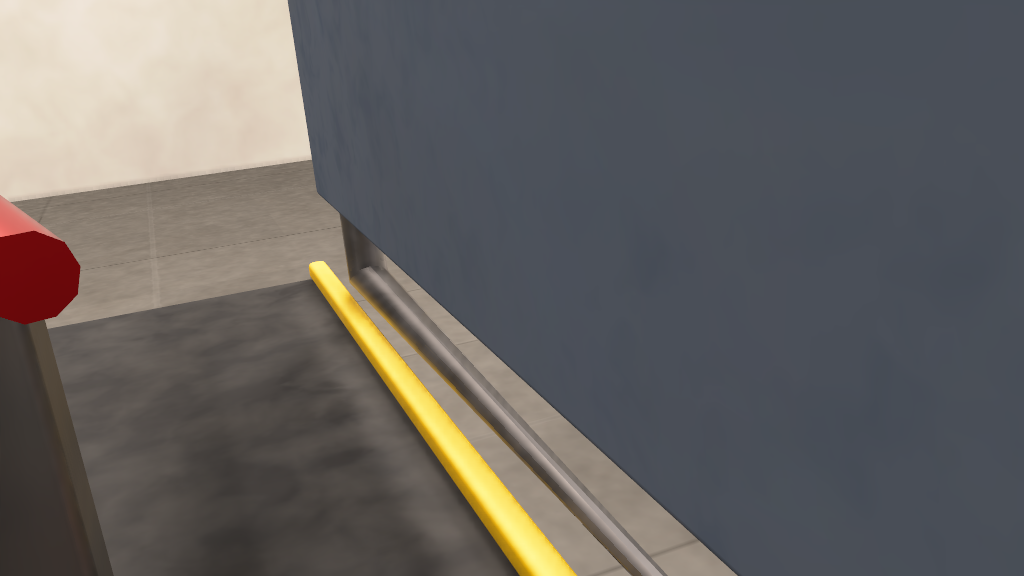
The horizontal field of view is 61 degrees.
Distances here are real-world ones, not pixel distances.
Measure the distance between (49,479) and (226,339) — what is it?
0.424 m

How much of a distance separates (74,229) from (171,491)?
474.4 centimetres

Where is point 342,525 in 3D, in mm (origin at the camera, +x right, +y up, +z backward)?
(-90, -126, -457)

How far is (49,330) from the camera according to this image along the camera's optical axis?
797mm

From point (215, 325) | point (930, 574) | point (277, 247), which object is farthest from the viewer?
point (277, 247)

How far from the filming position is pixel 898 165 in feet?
0.480

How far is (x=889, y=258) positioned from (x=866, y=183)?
0.046ft

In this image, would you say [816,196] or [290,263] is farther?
[290,263]

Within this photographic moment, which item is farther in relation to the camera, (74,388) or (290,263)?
(290,263)

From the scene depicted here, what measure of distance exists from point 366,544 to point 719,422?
275 millimetres

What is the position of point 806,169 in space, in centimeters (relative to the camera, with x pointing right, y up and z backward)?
(5.7, 2.3, -16.7)

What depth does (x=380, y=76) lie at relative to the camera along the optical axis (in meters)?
0.459

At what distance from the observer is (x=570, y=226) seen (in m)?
0.273

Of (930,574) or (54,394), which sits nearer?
(930,574)

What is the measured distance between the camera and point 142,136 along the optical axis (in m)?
5.832

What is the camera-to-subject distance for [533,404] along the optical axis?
2248 mm

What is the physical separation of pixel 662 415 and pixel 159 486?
0.377 m

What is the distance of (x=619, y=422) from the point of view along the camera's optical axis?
0.268 m

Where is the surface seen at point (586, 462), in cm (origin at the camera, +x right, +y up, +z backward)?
(16.9, -39.5, -195.0)

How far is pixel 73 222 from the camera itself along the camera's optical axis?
4.870 metres

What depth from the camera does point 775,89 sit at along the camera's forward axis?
171 mm

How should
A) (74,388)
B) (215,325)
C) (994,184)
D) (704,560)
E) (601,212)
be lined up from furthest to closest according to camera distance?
(704,560) > (215,325) > (74,388) > (601,212) > (994,184)

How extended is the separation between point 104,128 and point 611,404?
20.364 ft
